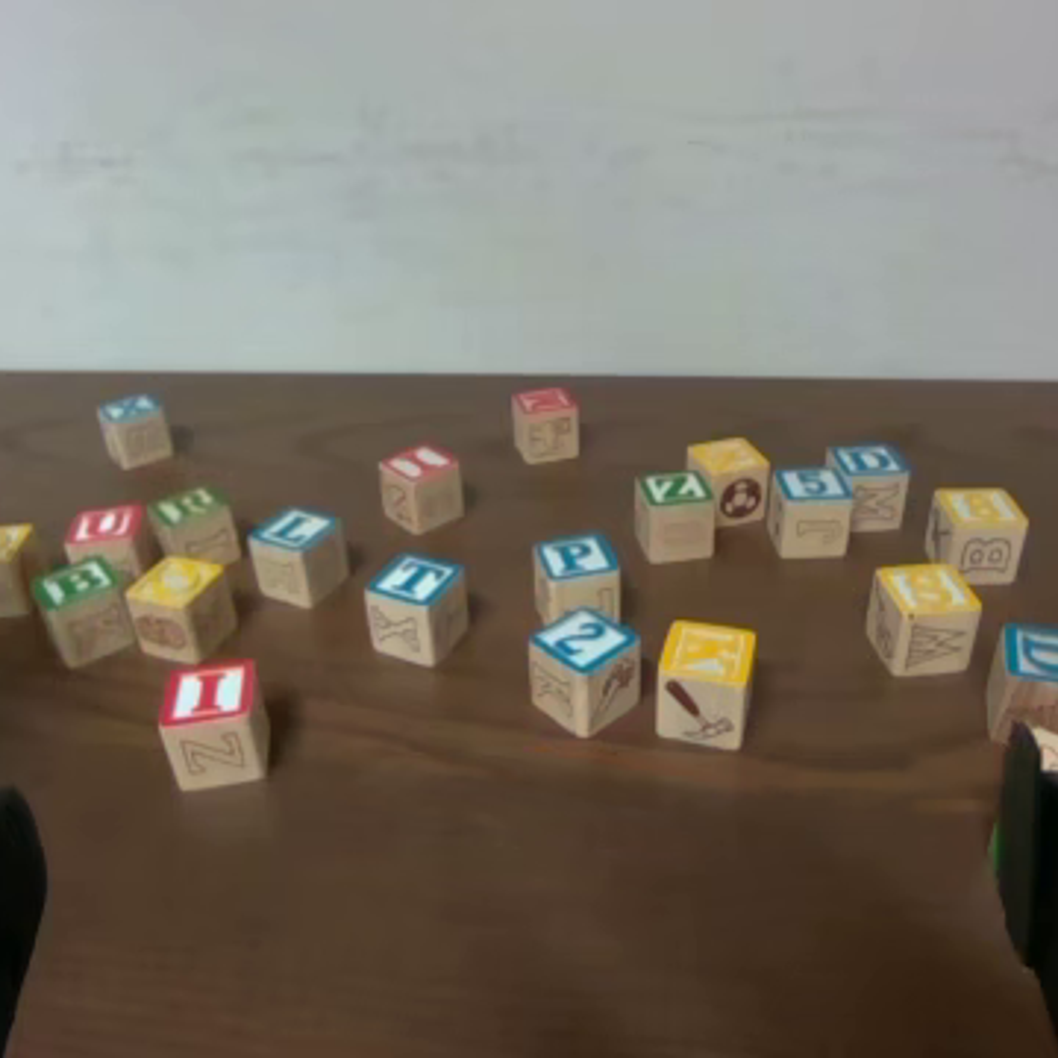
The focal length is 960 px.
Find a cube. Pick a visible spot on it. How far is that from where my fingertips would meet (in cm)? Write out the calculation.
Where the fingertips would meet: at (512, 875), depth ≈ 9.5 cm
Cube: at (586, 650), depth ≈ 33.5 cm
Forward = object depth - fingertip depth = 33.5 - 9.5 = 24.0 cm
Right of the fingertips ≈ 2.6 cm
Down from the fingertips ≈ 0.9 cm
Total distance = √(forward² + right² + down²) = √(24.0² + 2.6² + 0.9²) = 24.2 cm
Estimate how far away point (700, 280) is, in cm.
58.2
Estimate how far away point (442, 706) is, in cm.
35.9
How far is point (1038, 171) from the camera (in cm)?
52.3
